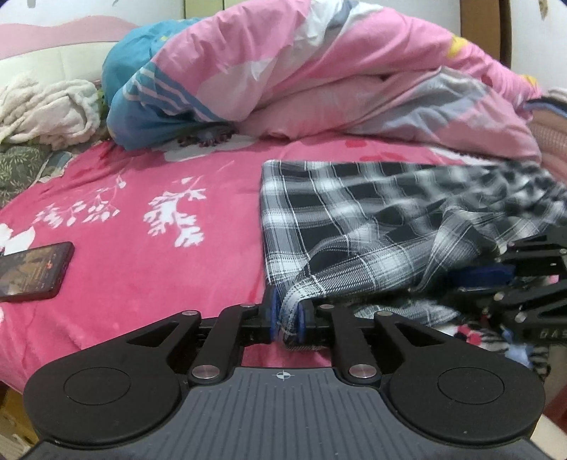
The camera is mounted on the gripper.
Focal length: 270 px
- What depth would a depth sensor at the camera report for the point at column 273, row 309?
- about 12.2 centimetres
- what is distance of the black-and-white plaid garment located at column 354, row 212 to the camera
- about 24.3 centimetres
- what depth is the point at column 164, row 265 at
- about 20.7 centimetres
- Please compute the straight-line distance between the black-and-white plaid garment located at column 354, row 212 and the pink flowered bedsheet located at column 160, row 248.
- about 18.2 centimetres
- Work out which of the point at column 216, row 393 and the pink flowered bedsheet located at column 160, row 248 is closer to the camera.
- the point at column 216, row 393
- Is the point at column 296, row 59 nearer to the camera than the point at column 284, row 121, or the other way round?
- the point at column 296, row 59
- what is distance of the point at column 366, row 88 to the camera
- about 44.5 centimetres
